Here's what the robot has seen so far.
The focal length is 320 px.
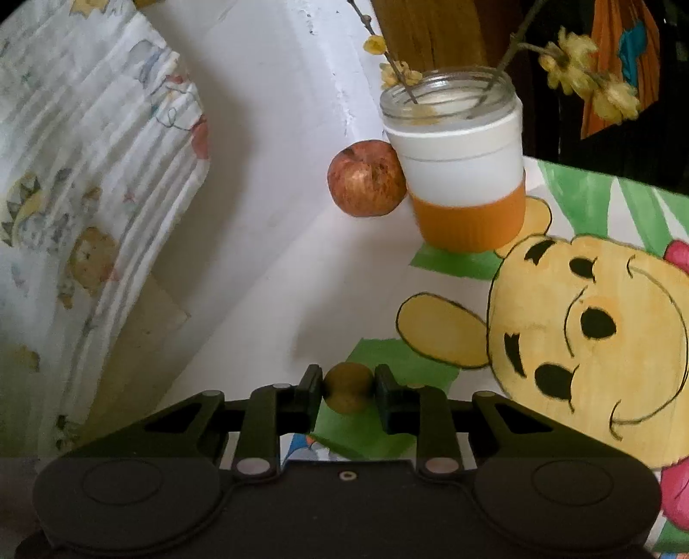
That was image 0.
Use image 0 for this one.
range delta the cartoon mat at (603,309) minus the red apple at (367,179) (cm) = -8
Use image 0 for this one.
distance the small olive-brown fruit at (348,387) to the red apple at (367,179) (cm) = 16
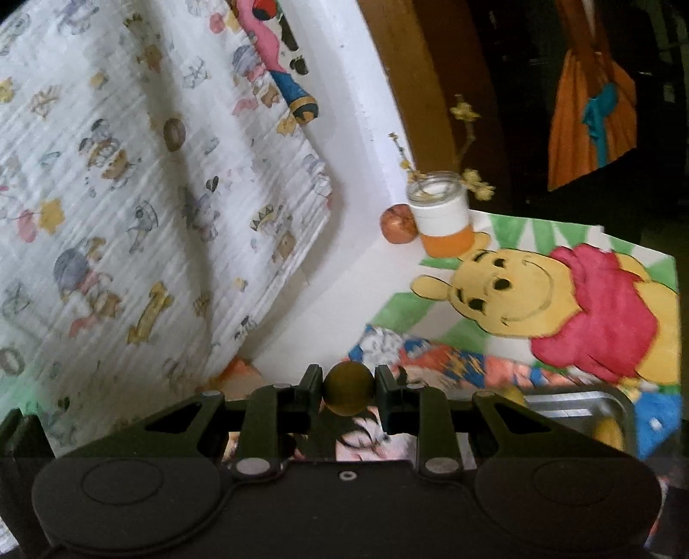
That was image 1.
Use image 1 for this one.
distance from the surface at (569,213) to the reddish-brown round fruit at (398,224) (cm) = 59
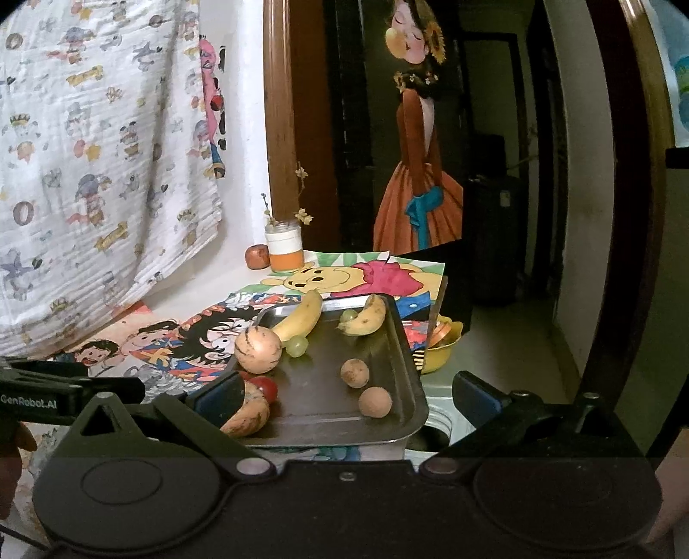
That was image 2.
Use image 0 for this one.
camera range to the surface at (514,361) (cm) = 15
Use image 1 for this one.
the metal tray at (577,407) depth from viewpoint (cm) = 22
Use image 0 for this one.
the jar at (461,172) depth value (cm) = 16
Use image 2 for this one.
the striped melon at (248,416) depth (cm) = 24
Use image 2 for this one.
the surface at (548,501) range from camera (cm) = 4
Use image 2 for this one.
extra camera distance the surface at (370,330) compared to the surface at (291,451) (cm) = 16
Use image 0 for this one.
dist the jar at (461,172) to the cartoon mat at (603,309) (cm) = 12
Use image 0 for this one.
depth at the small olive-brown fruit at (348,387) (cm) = 13
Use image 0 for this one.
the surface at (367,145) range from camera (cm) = 24
